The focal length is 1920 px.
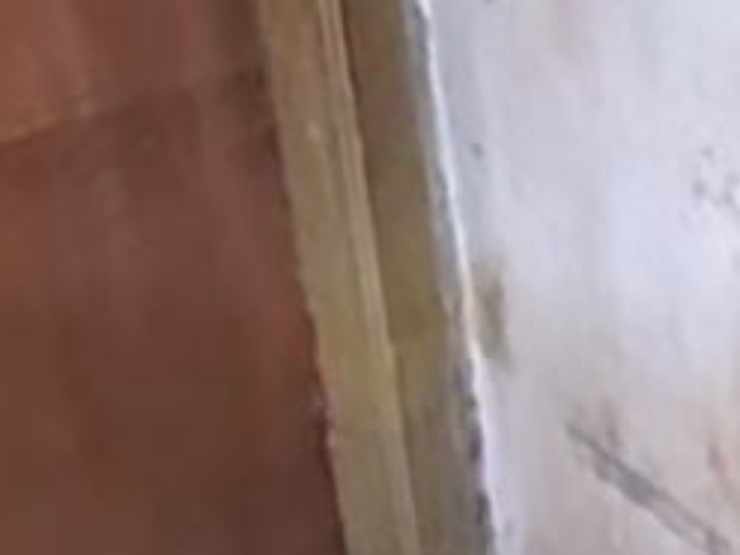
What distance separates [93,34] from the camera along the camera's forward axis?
1185 millimetres

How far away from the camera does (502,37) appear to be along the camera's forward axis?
42.19 inches

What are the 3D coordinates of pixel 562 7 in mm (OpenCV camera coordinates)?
(99, -139, 999)

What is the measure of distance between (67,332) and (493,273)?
0.262 meters

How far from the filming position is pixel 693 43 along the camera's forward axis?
88.8 centimetres

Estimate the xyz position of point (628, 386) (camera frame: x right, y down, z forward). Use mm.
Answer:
(143, 60, 1066)

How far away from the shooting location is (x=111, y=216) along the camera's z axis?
1.209 metres

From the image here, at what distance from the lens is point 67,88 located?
46.41 inches

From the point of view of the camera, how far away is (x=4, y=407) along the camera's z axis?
1.200m

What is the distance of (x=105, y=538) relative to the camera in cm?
125.2

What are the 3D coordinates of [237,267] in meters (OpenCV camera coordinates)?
(-0.083, -0.006, 1.255)

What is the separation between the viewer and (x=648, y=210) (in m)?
0.995

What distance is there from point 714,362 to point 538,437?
0.783 ft

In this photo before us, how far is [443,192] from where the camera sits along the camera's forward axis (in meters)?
1.180
